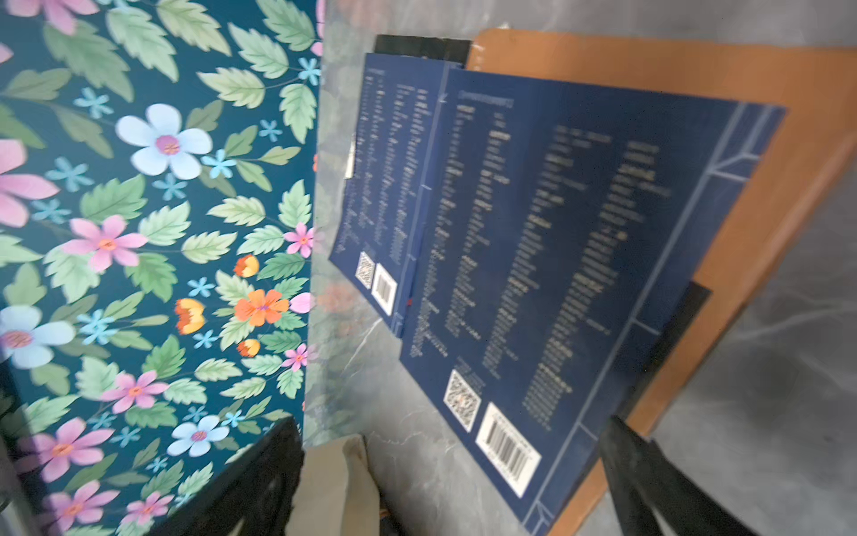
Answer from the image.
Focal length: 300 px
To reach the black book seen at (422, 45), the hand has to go left.
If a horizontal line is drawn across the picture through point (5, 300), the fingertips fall below it.
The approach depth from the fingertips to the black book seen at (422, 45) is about 7.2 inches.
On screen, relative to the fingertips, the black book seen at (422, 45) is higher.
